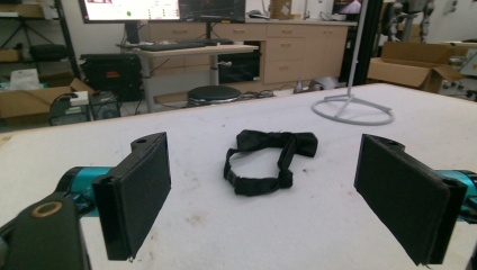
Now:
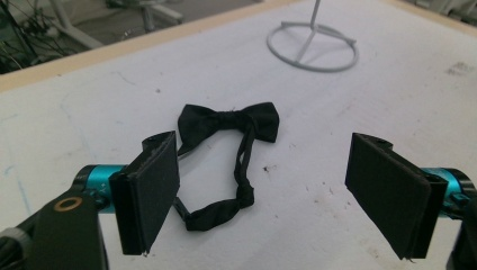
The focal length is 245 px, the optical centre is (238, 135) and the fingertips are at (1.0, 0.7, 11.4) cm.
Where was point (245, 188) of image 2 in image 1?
[286, 171]
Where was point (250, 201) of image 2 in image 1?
[289, 182]
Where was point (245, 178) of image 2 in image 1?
[286, 167]
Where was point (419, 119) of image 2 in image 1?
[459, 157]
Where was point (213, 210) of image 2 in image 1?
[256, 181]
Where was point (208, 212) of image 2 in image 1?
[253, 181]
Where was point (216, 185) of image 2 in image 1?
[262, 172]
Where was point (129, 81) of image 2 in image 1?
[203, 120]
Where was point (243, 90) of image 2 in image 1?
[290, 129]
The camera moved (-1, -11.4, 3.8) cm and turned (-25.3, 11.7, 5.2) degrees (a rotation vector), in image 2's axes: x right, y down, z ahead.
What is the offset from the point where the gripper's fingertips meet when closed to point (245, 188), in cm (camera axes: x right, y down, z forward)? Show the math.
In image 1: (286, 171)
Lens distortion: small
Without the rotation = (286, 171) rotated by (25.3, -11.7, -5.2) degrees = (233, 58)
Disparity in y = 58 − 188 = -130 px
Pixels from centre = 58 − 135 = -77 px
Depth = (focal length × move down − pixels from centre × move ahead) / disparity = (245 × (-11.4) − (-77) × 3.8) / (-130) = (-2793 − (-292.6)) / (-130) = -2500.4 / (-130) = 19.2 cm
Right of the camera = (x − centre x) × depth / focal length = (245 − 238) × 19.2 / 245 = 0.5 cm
Down from the camera = (y − centre y) × depth / focal length = (188 − 135) × 19.2 / 245 = 4.2 cm
From the fingertips = (right, down, depth) − fingertips = (0.5, 4.2, 19.2) − (1.0, 0.7, 11.4) = (-0.5, 3.5, 7.8) cm
Between the fingers? no
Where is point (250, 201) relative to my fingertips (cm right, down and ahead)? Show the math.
In image 1: (289, 182)
Lens distortion: small
Without the rotation = (289, 182) rotated by (25.3, -11.7, -5.2) degrees = (237, 69)
Disparity in y = 69 − 201 = -132 px
Pixels from centre = 69 − 135 = -66 px
Depth = (focal length × move down − pixels from centre × move ahead) / disparity = (245 × (-11.4) − (-66) × 3.8) / (-132) = (-2793 − (-250.8)) / (-132) = -2542.2 / (-132) = 19.3 cm
Right of the camera = (x − centre x) × depth / focal length = (250 − 238) × 19.3 / 245 = 0.9 cm
Down from the camera = (y − centre y) × depth / focal length = (201 − 135) × 19.3 / 245 = 5.2 cm
From the fingertips = (right, down, depth) − fingertips = (0.9, 5.2, 19.3) − (1.0, 0.7, 11.4) = (-0.1, 4.5, 7.9) cm
Between the fingers? no
